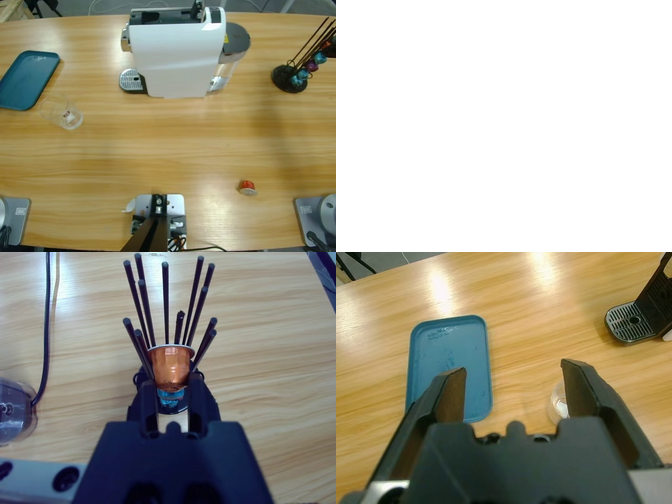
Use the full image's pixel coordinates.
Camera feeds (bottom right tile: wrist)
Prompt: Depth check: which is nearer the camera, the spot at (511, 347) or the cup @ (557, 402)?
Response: The closer one is the cup @ (557, 402).

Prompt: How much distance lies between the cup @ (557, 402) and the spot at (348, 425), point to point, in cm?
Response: It comes to 41.8 centimetres.

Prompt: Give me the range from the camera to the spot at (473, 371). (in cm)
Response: Around 39.4 centimetres.

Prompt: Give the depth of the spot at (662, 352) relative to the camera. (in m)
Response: Around 0.359 metres.

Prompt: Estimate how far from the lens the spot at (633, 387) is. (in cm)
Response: I'd estimate 34.4 centimetres.

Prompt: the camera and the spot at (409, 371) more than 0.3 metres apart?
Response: Yes.

